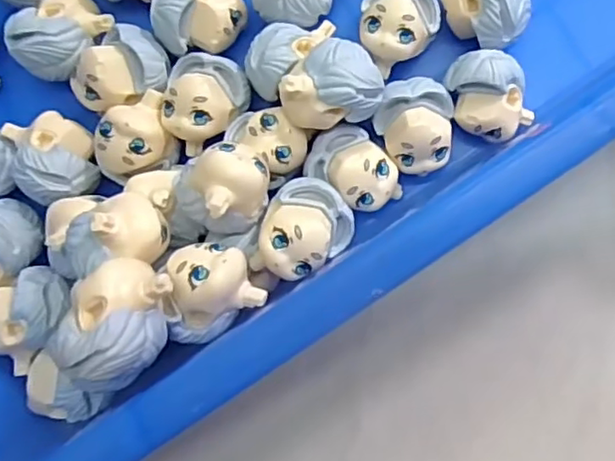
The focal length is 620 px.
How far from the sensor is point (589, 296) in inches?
7.58

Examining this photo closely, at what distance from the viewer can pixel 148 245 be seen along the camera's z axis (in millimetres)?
167

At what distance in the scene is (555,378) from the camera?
7.69 inches

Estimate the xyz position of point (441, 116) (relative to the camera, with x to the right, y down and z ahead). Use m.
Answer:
(0.041, -0.035, 0.180)

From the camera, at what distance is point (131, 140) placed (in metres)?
0.183

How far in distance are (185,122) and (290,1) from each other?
47 millimetres

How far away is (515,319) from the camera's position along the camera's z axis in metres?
0.196

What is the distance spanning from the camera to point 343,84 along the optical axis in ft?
0.535

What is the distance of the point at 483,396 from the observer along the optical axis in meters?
0.198

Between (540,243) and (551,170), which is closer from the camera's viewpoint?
(551,170)

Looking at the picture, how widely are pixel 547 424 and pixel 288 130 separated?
0.124 meters

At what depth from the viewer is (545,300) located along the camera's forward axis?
0.638 ft

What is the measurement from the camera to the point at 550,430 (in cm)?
19.8

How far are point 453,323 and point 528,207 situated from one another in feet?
0.145

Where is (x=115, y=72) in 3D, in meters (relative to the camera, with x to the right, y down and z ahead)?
(-0.055, -0.048, 0.189)

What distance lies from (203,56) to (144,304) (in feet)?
0.252

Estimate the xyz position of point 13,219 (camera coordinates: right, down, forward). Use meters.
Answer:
(-0.084, -0.005, 0.197)

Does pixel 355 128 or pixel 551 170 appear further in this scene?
pixel 355 128

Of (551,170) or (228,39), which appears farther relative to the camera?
(228,39)

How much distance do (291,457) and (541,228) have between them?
0.353ft

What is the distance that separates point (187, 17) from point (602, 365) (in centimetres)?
16.8
